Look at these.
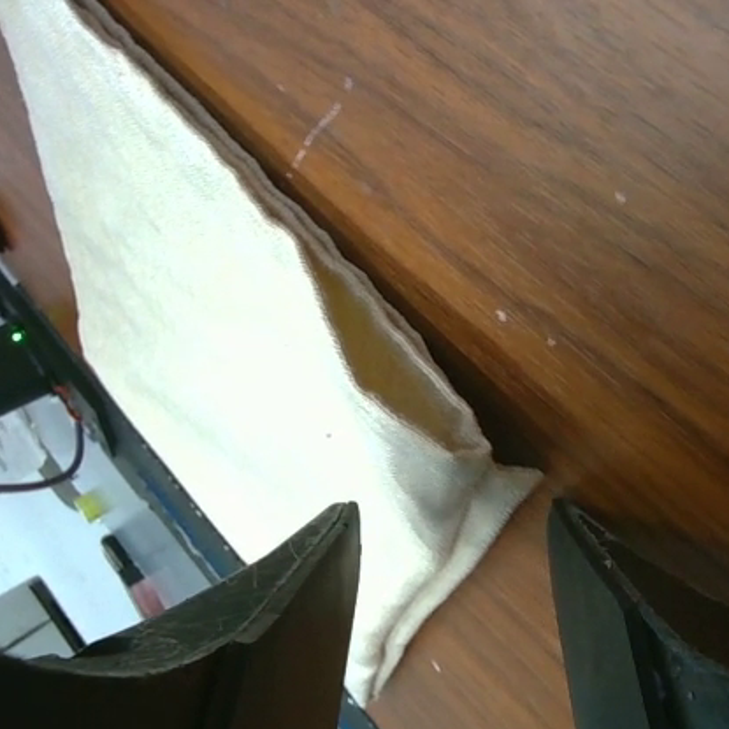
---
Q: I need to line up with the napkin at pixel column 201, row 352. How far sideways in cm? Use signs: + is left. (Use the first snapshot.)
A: +9.6
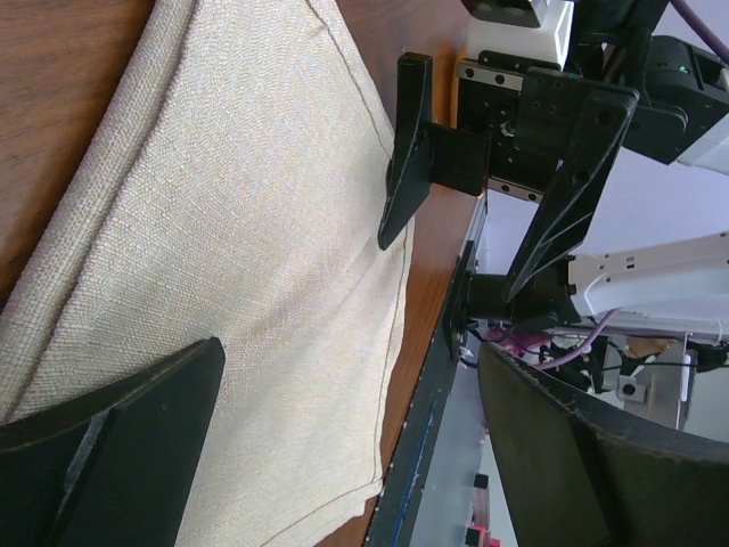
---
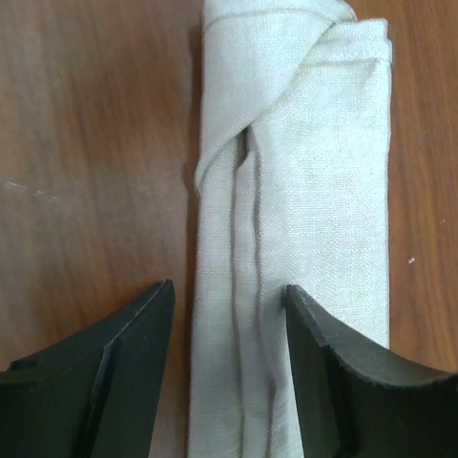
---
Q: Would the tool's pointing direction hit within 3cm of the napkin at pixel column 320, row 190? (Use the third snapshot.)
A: no
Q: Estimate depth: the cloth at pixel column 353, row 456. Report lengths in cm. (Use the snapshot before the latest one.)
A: 27.6
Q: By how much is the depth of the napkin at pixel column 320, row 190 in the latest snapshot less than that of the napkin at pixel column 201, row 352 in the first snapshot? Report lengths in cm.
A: 10.8
